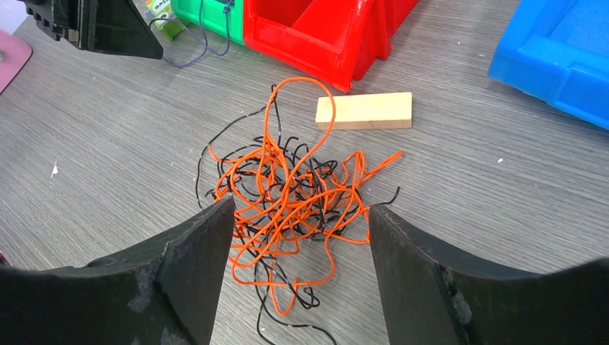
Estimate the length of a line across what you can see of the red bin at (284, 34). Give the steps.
Physical size ≈ 12.7 cm
Edge pixels: (248, 46), (390, 46)
Size in pixels = 390 - 248 = 142 px
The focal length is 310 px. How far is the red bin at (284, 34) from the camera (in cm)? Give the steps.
Depth = focal length × physical size / size in pixels = 310 × 12.7 / 142 = 27.7 cm
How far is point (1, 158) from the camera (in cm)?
39.4
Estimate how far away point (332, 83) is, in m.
0.246
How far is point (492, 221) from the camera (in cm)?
20.1
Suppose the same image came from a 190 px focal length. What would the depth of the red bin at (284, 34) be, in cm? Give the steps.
Depth = focal length × physical size / size in pixels = 190 × 12.7 / 142 = 17.0 cm
